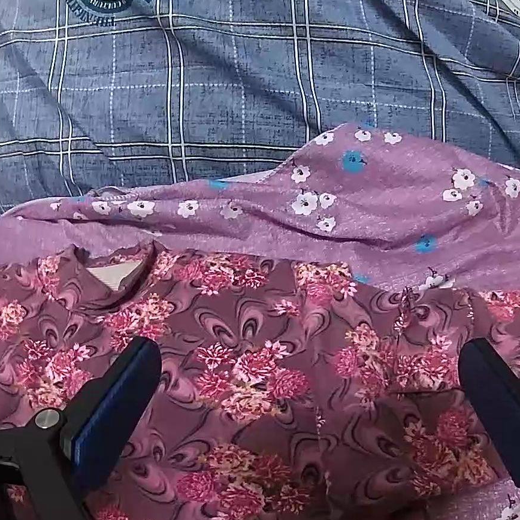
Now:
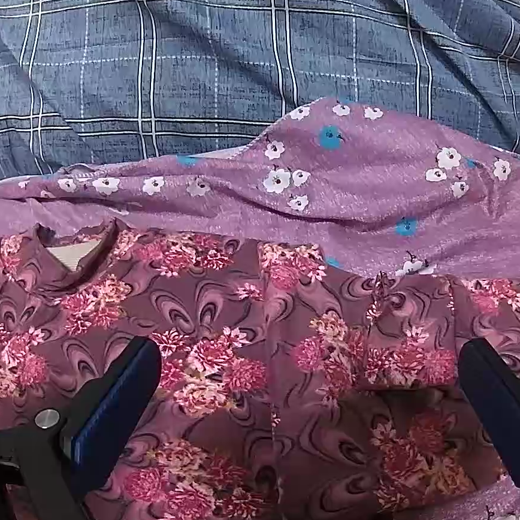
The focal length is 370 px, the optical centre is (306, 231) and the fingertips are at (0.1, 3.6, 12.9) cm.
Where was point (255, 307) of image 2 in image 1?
[293, 322]
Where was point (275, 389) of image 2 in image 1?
[318, 394]
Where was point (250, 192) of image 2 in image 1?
[281, 215]
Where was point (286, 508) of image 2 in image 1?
[333, 498]
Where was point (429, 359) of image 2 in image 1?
[453, 363]
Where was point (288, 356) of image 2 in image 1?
[328, 364]
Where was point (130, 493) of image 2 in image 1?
[183, 495]
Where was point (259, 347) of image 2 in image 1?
[299, 357]
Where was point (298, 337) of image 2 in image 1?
[336, 347]
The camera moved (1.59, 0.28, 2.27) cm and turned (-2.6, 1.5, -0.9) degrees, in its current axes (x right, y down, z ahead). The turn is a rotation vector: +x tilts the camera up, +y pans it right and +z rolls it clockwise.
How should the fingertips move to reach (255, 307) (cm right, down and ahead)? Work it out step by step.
Same point in image 1: (293, 322)
Lens distortion: small
Without the rotation = (293, 322) rotated by (2.6, -1.5, 0.9) degrees = (282, 304)
Parallax in x = 282 - 255 = 27 px
Pixels from centre = 282 - 306 = -24 px
Depth = (focal length * move right - pixels from centre * move ahead) / parallax = (370 * 1.59 - (-24) * 2.27) / 27 = (588.3 - (-54.48)) / 27 = 642.78 / 27 = 23.8 cm
Right of the camera = (x - centre x) * depth / focal length = (255 - 306) * 23.8 / 370 = -3.3 cm
Down from the camera = (y - centre y) * depth / focal length = (307 - 231) * 23.8 / 370 = 4.9 cm
From the fingertips = (right, down, depth) - fingertips = (-3.3, 4.9, 23.8) - (0.1, 3.6, 12.9) = (-3.4, 1.3, 10.9) cm
If I closed now, would that point be between the fingertips? no
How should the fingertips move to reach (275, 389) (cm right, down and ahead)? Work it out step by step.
Same point in image 1: (318, 394)
Lens distortion: too large to triangulate
Depth: about 17.4 cm
Right of the camera: about -1.5 cm
Down from the camera: about 8.0 cm
From the fingertips = (right, down, depth) - fingertips = (-1.5, 8.0, 17.4) - (0.1, 3.6, 12.9) = (-1.6, 4.4, 4.5) cm
If I closed now, would that point be between the fingertips? no
